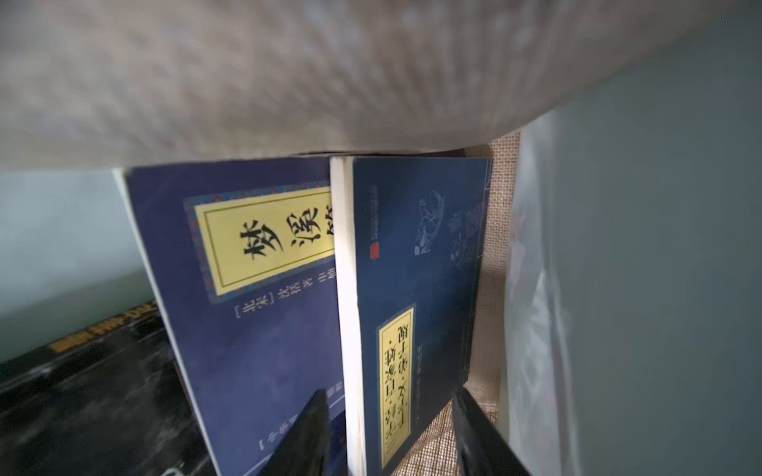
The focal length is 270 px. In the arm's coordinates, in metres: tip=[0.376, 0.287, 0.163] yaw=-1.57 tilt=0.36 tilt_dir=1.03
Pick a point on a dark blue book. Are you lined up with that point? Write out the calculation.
Dark blue book: pixel (416, 288)
Where the gripper would land: (419, 306)
Error right in the picture ≈ -0.002 m
Error up in the picture ≈ 0.010 m
Picture right, in the arm's axes = (cos(yaw), sin(yaw)) = (cos(-1.57), sin(-1.57)) = (0.001, -1.000)
Picture up, in the arm's axes = (-sin(yaw), cos(yaw)) = (1.000, 0.001)
Move = error right · picture right + error up · picture up = -0.002 · (0.001, -1.000) + 0.010 · (1.000, 0.001) = (0.010, 0.002) m
Target = tip + move = (0.376, 0.287) + (0.010, 0.002) = (0.386, 0.289) m
Length of the move = √(0.010² + 0.002²) = 0.010 m
Lined up (within 0.02 m)? 0.010 < 0.02, so yes
